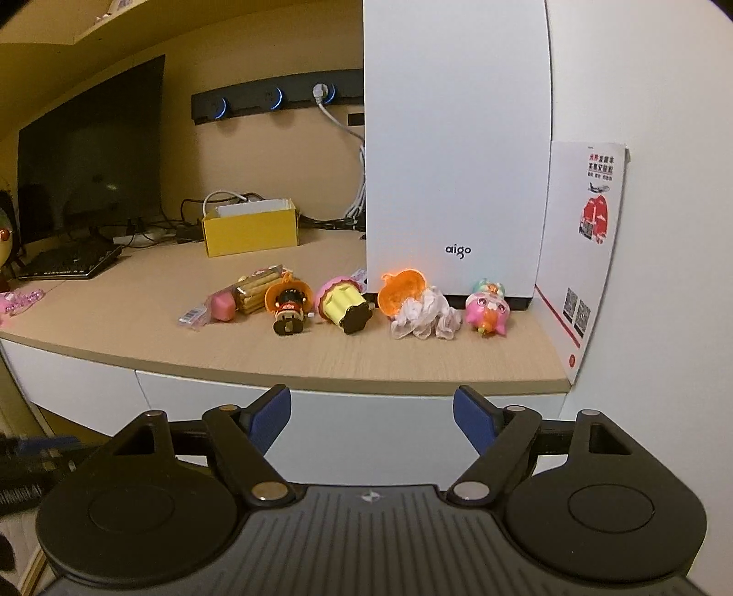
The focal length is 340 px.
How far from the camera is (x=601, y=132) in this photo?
0.212 metres

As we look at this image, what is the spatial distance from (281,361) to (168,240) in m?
0.670

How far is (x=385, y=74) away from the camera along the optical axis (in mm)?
296

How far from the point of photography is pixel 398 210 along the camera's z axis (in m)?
0.361

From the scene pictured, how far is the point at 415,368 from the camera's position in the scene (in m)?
0.307

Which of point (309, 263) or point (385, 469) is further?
point (309, 263)

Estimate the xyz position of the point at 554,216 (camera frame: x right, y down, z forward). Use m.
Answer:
(0.193, -0.100, 0.326)

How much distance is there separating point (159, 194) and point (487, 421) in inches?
33.11

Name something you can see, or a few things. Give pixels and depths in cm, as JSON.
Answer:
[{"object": "wrapped snack", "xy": [216, 308], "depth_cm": 36.8}, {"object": "yellow cupcake toy", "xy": [345, 304], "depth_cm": 34.4}, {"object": "white case", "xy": [458, 151], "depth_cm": 32.8}]

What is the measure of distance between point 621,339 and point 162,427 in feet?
0.897

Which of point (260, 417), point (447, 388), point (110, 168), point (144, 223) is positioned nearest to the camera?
point (260, 417)

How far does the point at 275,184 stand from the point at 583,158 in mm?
699

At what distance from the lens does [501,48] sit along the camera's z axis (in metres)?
0.269

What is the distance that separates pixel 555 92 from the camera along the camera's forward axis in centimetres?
27.9

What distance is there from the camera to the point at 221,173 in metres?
0.760

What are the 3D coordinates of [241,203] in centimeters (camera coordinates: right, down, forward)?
(-31.6, -24.7, 73.7)

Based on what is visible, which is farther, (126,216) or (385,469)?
(126,216)

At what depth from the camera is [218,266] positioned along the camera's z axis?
56.7cm
